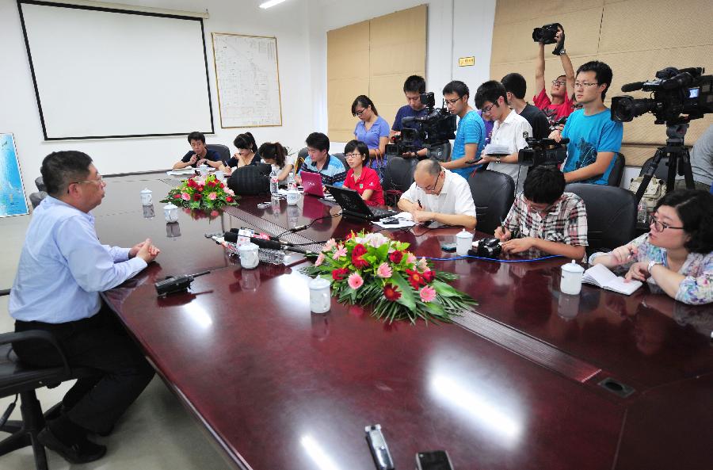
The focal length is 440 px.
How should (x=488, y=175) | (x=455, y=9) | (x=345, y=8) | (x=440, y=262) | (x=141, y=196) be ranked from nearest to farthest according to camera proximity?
1. (x=440, y=262)
2. (x=488, y=175)
3. (x=141, y=196)
4. (x=455, y=9)
5. (x=345, y=8)

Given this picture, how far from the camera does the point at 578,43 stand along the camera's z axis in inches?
160

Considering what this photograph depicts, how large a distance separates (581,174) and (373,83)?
14.5 ft

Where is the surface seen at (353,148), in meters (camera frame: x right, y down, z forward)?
(-0.02, -0.64, 3.26)

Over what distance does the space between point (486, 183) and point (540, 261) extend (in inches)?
37.1

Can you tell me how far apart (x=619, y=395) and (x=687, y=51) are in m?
3.65

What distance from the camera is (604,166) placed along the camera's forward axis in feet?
8.48

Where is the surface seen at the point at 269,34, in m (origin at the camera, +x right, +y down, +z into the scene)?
(-1.40, -3.22, 7.10)

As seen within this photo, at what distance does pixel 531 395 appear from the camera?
3.32 feet

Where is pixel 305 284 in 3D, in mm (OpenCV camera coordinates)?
(-192, 188, 1661)

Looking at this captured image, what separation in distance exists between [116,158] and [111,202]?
3.23 m

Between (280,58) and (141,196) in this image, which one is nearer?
(141,196)

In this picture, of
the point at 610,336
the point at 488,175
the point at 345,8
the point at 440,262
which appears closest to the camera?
the point at 610,336

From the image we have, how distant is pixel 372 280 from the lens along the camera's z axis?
1532mm

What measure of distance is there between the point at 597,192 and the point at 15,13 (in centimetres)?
645

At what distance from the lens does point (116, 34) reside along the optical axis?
5848mm

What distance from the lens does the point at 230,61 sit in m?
6.76

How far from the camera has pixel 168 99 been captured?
6.39 meters

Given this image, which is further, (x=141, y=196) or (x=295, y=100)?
(x=295, y=100)

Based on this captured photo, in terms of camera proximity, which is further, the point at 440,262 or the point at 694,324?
the point at 440,262

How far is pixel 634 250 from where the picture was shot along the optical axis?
5.59 feet

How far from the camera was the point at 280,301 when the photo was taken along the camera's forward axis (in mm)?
1523

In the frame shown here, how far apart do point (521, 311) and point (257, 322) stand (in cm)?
84
